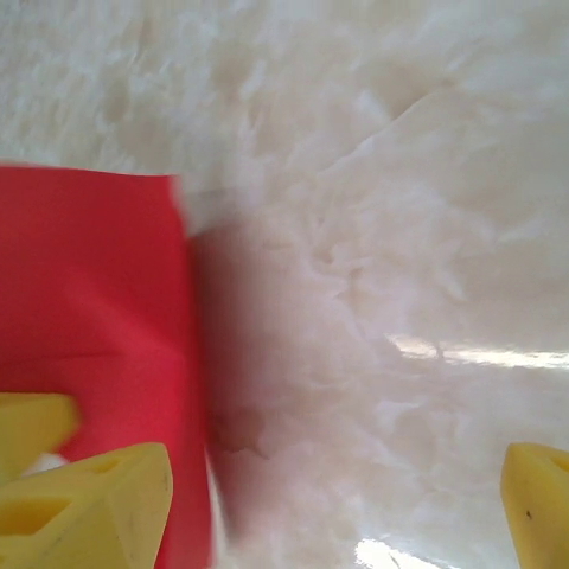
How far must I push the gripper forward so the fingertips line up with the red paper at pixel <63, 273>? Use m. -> 0.115 m forward.
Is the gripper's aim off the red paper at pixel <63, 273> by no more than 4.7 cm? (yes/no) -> No.
